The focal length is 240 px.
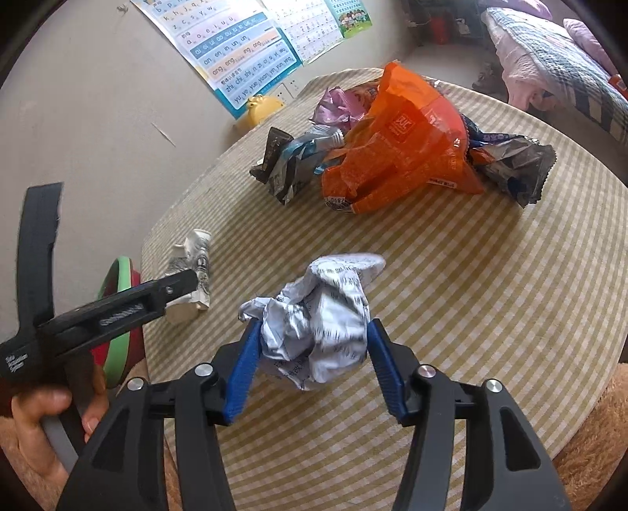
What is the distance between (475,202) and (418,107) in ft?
0.266

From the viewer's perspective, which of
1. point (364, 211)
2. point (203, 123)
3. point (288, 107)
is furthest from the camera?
point (203, 123)

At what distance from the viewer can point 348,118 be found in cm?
19.2

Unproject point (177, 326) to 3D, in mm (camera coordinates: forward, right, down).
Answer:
(225, -148, 67)

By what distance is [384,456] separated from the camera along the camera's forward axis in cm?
10.4

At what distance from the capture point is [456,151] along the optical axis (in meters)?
0.134

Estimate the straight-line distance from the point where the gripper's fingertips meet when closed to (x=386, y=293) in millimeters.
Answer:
54

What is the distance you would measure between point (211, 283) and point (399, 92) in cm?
23.3

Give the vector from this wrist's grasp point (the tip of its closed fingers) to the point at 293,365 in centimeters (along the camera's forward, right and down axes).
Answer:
(-2.2, -1.1, 1.1)

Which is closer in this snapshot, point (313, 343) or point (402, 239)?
point (313, 343)

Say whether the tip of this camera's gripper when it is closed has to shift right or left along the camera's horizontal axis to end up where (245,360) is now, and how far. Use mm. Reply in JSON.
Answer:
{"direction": "left", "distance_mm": 29}

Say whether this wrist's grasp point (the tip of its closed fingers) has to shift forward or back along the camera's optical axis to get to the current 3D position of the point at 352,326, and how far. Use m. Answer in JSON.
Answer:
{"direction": "back", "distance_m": 0.023}

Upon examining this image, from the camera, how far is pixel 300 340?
10.6 centimetres

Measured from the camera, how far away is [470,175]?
0.464 feet

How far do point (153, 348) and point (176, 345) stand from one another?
0.050 m

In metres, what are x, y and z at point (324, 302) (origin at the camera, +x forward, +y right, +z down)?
(0.109, 0.004, 0.017)

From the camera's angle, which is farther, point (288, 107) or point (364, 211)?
point (288, 107)

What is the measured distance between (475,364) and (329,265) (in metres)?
0.103

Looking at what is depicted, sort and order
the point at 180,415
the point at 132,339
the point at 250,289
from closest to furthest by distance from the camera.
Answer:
the point at 180,415 → the point at 250,289 → the point at 132,339

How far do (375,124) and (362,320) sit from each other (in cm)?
12.5

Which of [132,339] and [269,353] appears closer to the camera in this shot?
[269,353]

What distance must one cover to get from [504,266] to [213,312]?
24.1 cm

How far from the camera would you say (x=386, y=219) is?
0.176 m

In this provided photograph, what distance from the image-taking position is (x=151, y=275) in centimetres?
30.2

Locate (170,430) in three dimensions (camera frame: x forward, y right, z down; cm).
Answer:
(16.8, -14.5, 16.7)

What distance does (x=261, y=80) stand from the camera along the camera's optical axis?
612mm

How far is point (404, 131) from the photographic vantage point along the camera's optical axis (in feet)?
0.440
